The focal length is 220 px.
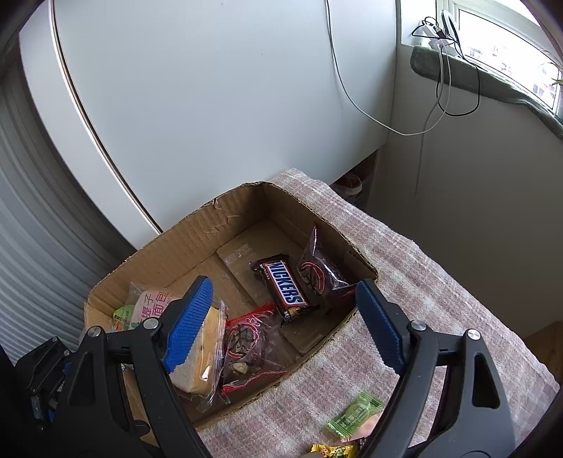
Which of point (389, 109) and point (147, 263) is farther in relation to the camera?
point (389, 109)

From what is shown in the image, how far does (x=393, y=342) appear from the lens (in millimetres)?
67

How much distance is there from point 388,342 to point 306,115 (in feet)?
1.095

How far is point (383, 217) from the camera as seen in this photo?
0.764m

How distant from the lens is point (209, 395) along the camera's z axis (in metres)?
0.117

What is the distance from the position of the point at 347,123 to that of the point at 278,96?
0.199 meters

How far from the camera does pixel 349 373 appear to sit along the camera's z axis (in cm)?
15.4

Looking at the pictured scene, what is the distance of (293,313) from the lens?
17.4 centimetres

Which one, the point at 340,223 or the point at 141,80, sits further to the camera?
the point at 340,223

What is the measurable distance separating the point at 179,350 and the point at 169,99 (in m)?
0.222

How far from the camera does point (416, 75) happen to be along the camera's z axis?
36.2 centimetres

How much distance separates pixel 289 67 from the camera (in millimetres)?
244

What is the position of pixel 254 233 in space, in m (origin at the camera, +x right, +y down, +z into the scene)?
(-0.034, 0.013, 0.259)

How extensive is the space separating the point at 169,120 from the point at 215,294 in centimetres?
19.4

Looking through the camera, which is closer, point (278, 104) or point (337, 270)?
point (337, 270)

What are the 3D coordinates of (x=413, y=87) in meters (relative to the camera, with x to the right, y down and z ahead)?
(0.329, -0.340, 0.393)

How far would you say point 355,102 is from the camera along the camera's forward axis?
379 millimetres

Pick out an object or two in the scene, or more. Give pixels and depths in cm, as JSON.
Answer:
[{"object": "white cabinet", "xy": [211, 106], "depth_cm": 21.4}, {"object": "cloth", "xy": [422, 268], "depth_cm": 20.2}]
